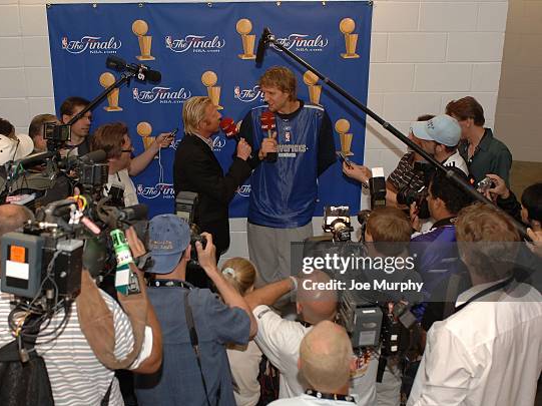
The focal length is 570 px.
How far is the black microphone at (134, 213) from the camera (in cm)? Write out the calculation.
Opposite edges: (121, 213), (148, 211)
Physical size across the line of sight: about 9.0 cm
Size in pixels = sqrt((148 - 121)^2 + (213 - 211)^2) = 27 px
Distance from the camera = focal length * physical size / size in pixels = 570 * 9.0 / 27 = 190.0 cm
